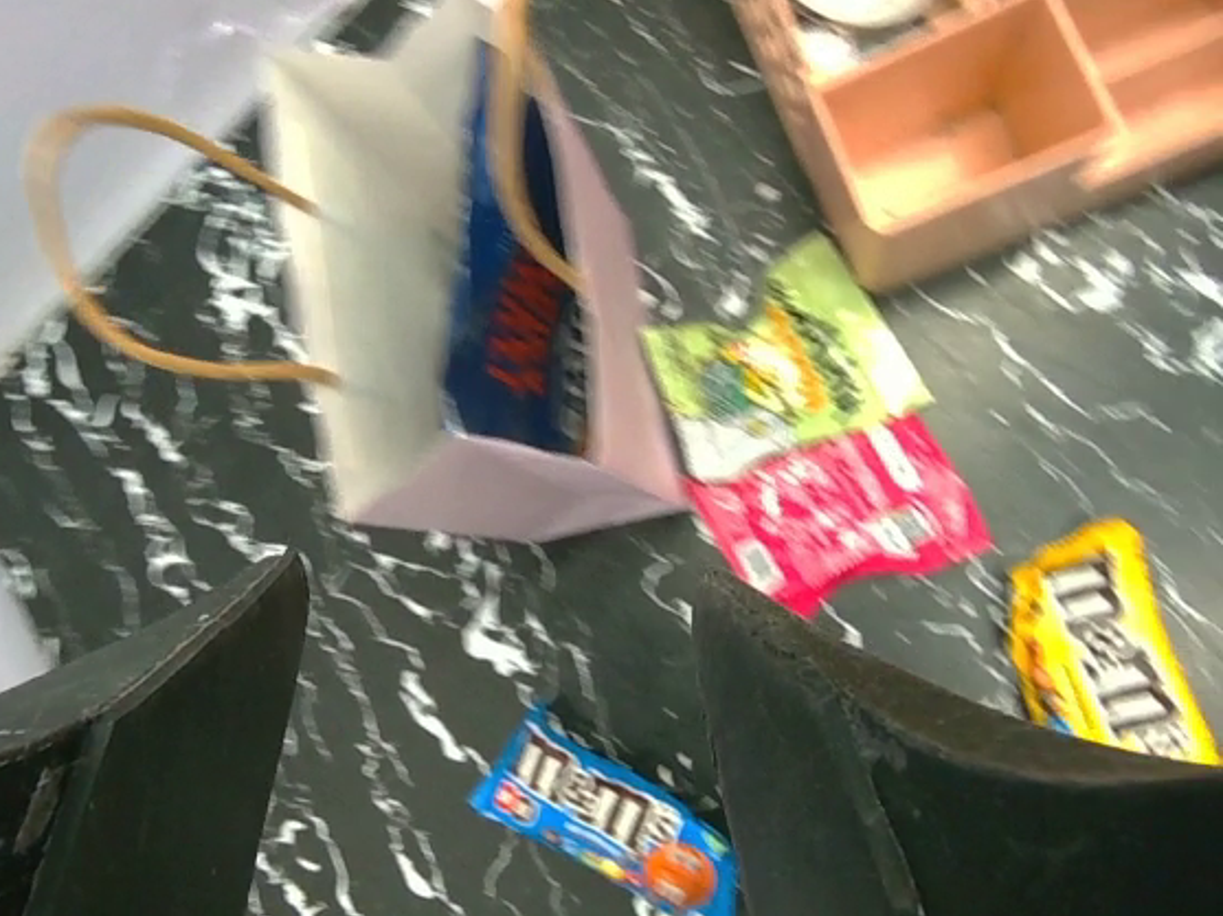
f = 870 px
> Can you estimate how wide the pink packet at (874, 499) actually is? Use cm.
Side to side, the width of the pink packet at (874, 499) is about 6.0cm.
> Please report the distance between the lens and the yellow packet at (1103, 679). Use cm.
The distance from the camera to the yellow packet at (1103, 679) is 32.8cm.
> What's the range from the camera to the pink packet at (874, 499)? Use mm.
From the viewpoint of this photo, the pink packet at (874, 499) is 375mm away.
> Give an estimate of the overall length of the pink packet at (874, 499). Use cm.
Taking its longest dimension, the pink packet at (874, 499) measures about 10.4cm.
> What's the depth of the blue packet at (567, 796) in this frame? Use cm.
The blue packet at (567, 796) is at a depth of 39.1cm.
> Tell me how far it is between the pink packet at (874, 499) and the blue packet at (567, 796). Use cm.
The vector from the pink packet at (874, 499) to the blue packet at (567, 796) has a length of 19.0cm.
